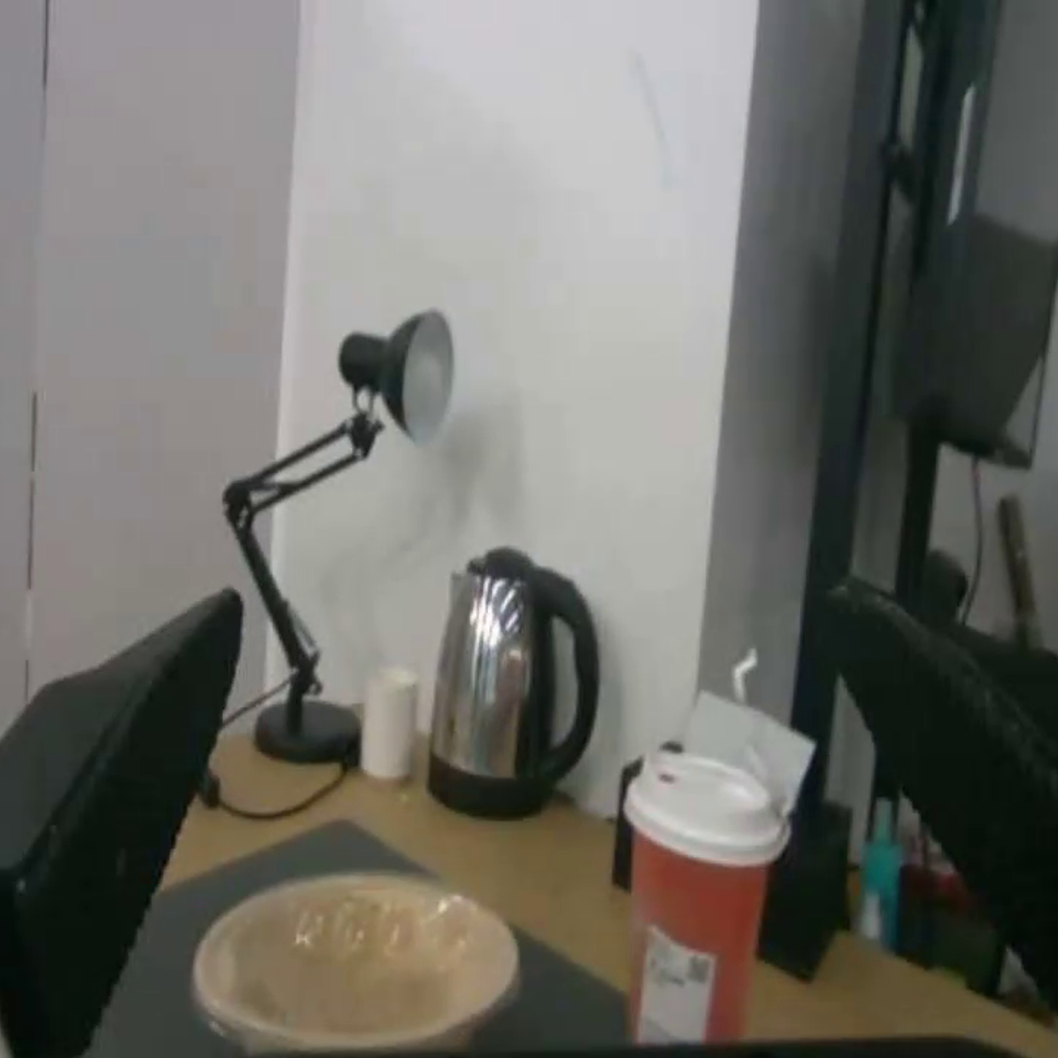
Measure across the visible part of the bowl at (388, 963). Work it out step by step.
Actual span: about 21.3 cm
Endpoints: (195, 963), (517, 963)
Span in the image = 517 - 195 = 322 px
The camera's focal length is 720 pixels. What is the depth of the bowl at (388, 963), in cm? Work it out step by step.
Distance from the camera = focal length * actual span / span in the image = 720 * 21.3 / 322 = 47.6 cm
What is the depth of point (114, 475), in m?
1.221
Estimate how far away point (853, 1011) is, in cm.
61.2
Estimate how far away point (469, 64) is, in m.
1.047
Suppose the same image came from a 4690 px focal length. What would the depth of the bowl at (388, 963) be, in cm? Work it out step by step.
Distance from the camera = focal length * actual span / span in the image = 4690 * 21.3 / 322 = 310.2 cm
